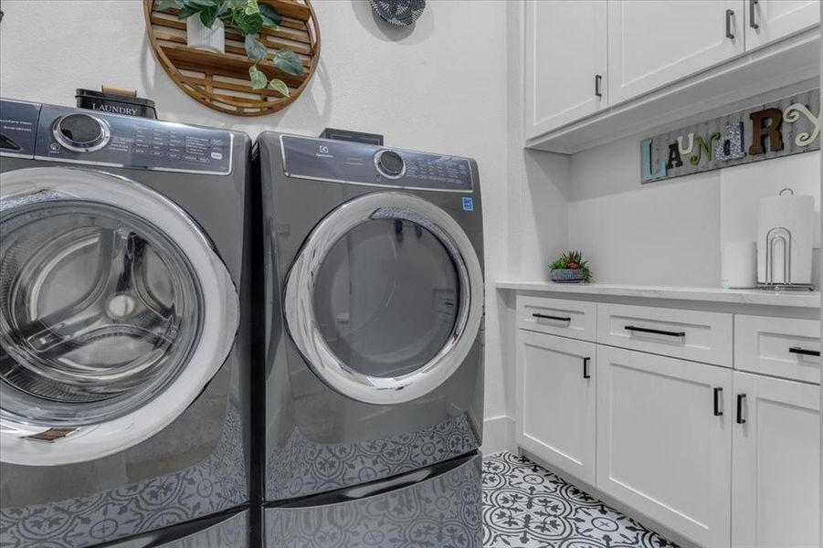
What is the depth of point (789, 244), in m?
1.380
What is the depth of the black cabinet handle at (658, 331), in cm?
149.1
